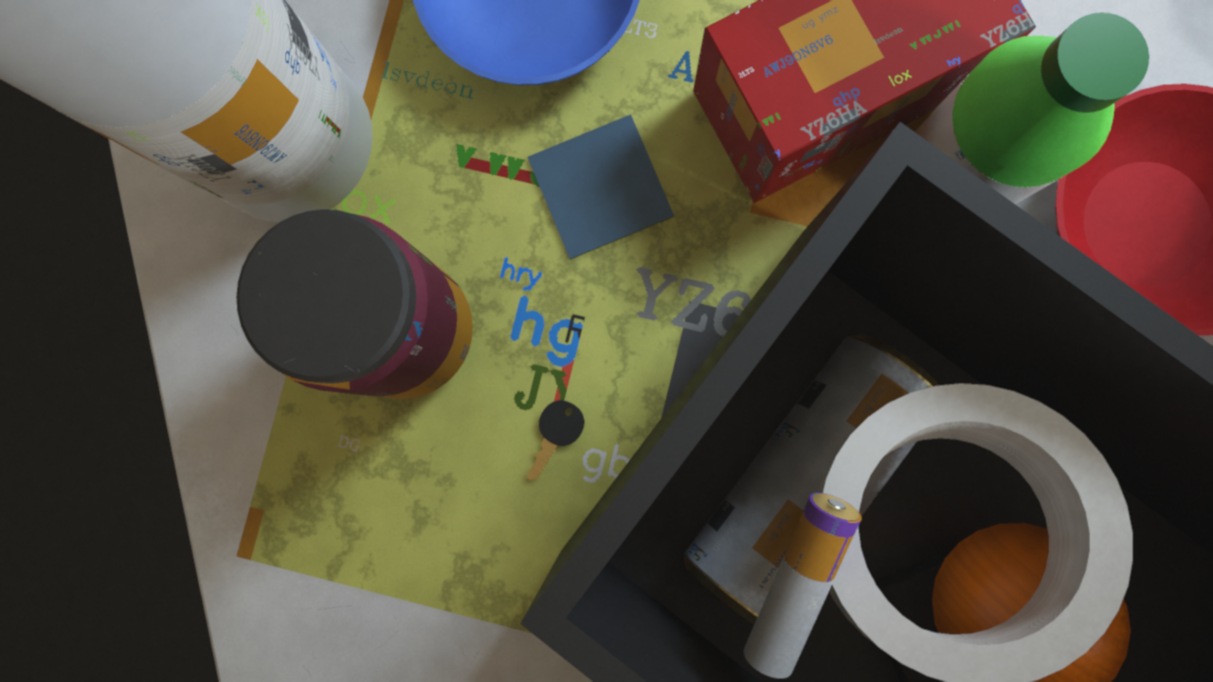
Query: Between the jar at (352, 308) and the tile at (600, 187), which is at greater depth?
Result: tile
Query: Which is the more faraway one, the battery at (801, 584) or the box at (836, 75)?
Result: box
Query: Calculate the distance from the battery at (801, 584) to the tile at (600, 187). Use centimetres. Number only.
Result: 23.5
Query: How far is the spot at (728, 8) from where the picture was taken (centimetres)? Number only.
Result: 48.3
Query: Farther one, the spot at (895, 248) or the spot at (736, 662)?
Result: spot at (736, 662)
